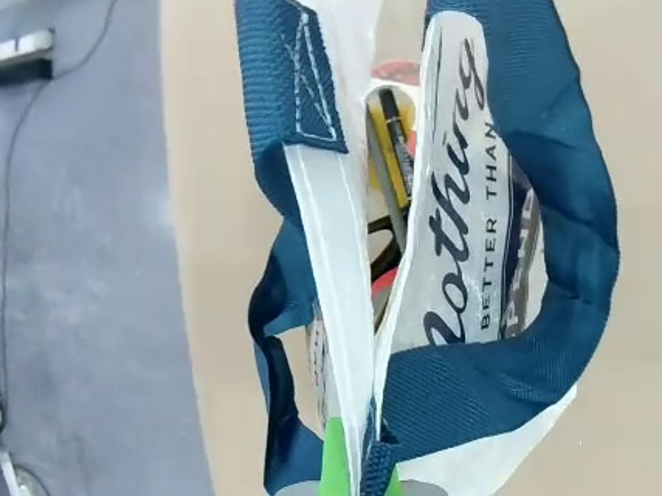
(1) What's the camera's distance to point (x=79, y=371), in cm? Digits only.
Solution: 170
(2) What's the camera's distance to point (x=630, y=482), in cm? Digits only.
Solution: 50
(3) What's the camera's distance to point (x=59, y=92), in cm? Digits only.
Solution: 155
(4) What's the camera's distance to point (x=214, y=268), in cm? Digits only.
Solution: 57
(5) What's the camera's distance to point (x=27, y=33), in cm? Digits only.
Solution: 155
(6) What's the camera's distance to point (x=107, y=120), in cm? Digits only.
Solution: 153
